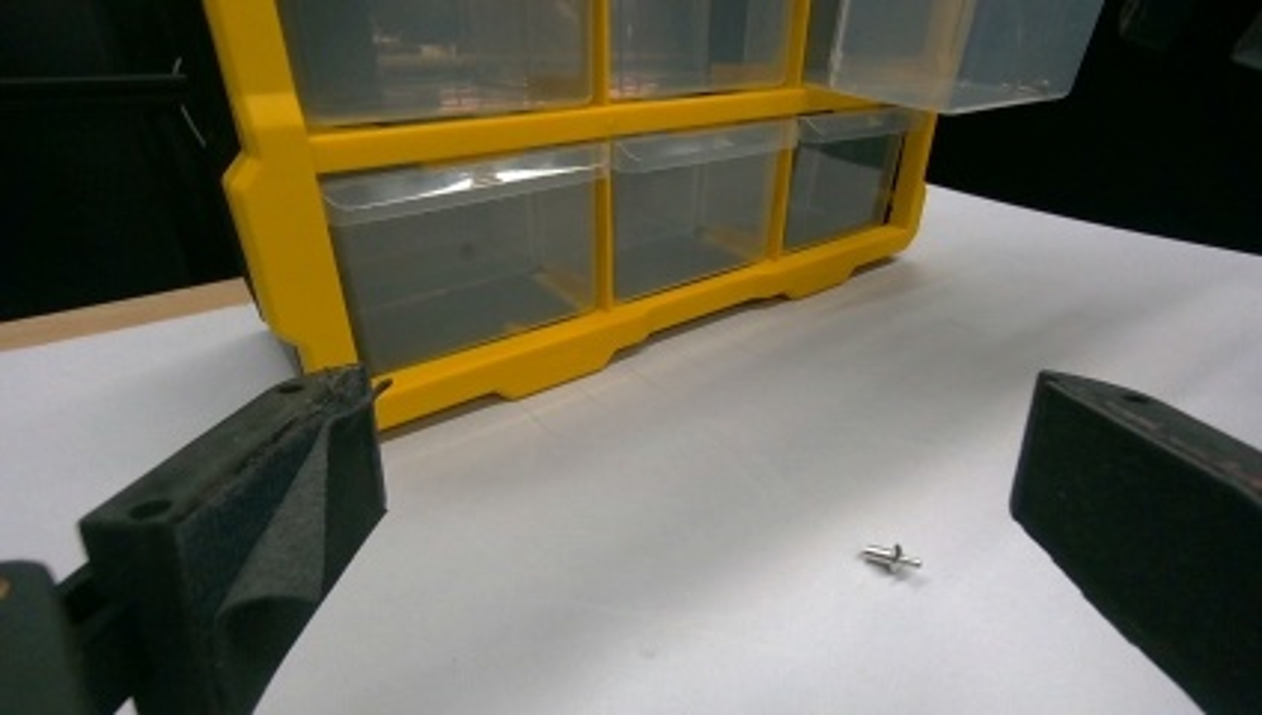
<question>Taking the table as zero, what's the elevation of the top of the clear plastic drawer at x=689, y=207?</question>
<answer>approximately 10.3 cm</answer>
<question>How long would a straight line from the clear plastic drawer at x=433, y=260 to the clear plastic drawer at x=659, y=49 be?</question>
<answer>approximately 13.4 cm</answer>
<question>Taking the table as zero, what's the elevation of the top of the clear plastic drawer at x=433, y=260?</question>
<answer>approximately 10.3 cm</answer>
